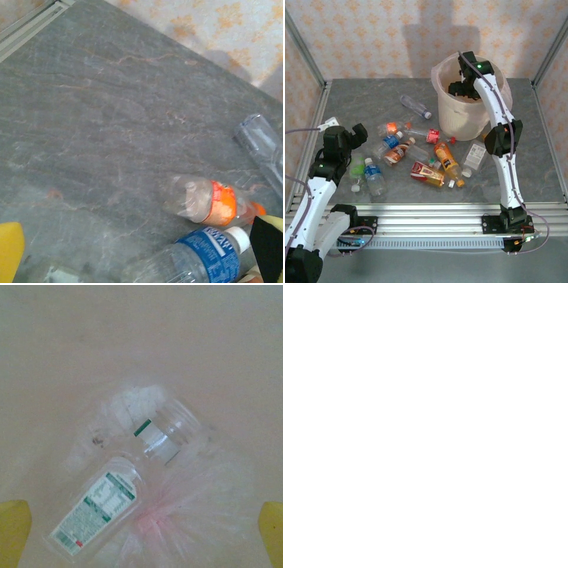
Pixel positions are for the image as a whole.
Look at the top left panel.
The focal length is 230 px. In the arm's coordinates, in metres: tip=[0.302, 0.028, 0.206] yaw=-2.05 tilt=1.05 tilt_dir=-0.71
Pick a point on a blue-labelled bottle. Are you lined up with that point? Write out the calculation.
Blue-labelled bottle: pixel (199, 262)
Spot straight below the gripper: (71, 263)
Gap right in the image: about 0.119 m
Gap up in the image: about 0.000 m
Image right, in the arm's axes = (cos(yaw), sin(yaw)) = (cos(-2.05), sin(-2.05)) = (-0.461, -0.887)
Image up, in the arm's axes = (-sin(yaw), cos(yaw)) = (0.887, -0.461)
Move = gap right * image right + gap up * image up = 0.119 * (-0.461, -0.887) + 0.000 * (0.887, -0.461) = (-0.055, -0.106) m
Goal = tip + move = (0.302, 0.028) + (-0.055, -0.106) = (0.247, -0.078) m
Distance to move = sqrt((-0.055)^2 + (-0.106)^2) = 0.119 m
Lined up (within 0.02 m)? 0.119 >= 0.02, so no
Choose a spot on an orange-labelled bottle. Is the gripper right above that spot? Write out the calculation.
Orange-labelled bottle: pixel (207, 200)
Spot straight below the gripper: (71, 263)
Gap right in the image: about 0.145 m
Gap up in the image: about 0.068 m
Image right, in the arm's axes = (cos(yaw), sin(yaw)) = (cos(-2.05), sin(-2.05)) = (-0.461, -0.887)
Image up, in the arm's axes = (-sin(yaw), cos(yaw)) = (0.887, -0.461)
Move = gap right * image right + gap up * image up = 0.145 * (-0.461, -0.887) + 0.068 * (0.887, -0.461) = (-0.007, -0.160) m
Goal = tip + move = (0.302, 0.028) + (-0.007, -0.160) = (0.295, -0.132) m
Distance to move = sqrt((-0.007)^2 + (-0.160)^2) = 0.160 m
Lined up (within 0.02 m)? 0.160 >= 0.02, so no
